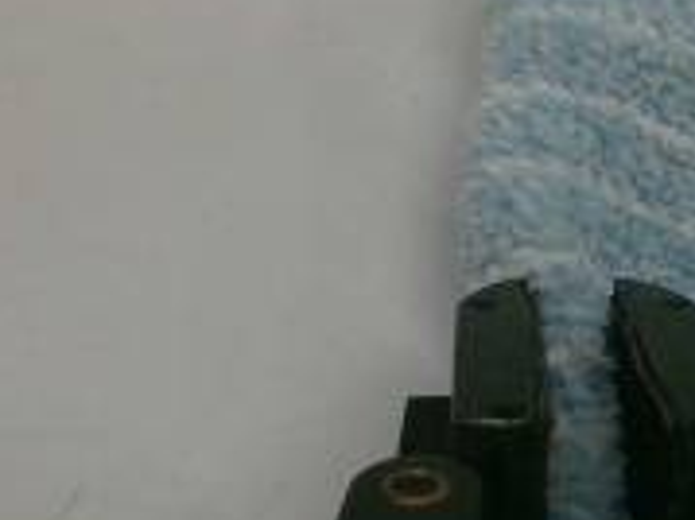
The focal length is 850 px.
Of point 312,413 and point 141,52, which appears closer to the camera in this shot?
point 312,413

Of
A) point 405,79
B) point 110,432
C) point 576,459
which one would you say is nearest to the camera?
point 576,459

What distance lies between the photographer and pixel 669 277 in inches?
4.12

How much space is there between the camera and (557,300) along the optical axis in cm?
9.5

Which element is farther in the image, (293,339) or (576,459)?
(293,339)

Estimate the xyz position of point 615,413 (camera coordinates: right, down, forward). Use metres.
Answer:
(0.029, 0.017, 0.089)

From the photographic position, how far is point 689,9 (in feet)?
0.432

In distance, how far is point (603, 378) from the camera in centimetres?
9.1

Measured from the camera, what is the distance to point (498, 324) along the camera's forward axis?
8.5cm

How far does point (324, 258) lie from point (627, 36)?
0.056m

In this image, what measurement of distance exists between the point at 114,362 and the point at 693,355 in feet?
0.259

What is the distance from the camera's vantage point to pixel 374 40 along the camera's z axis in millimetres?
152

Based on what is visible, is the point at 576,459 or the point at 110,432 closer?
the point at 576,459

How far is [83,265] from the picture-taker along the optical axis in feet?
0.428

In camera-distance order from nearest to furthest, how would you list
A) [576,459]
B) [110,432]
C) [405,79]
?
[576,459] → [110,432] → [405,79]

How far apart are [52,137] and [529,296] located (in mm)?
86

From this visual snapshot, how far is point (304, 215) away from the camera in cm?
13.4

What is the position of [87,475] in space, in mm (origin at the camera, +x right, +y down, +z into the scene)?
(-33, 28, 115)

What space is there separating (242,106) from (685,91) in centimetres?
7.1

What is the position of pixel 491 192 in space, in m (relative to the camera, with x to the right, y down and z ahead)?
(0.018, -0.008, 0.104)

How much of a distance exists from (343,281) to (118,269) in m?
0.032

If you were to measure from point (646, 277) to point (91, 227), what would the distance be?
81 mm

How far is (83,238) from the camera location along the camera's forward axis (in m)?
0.133
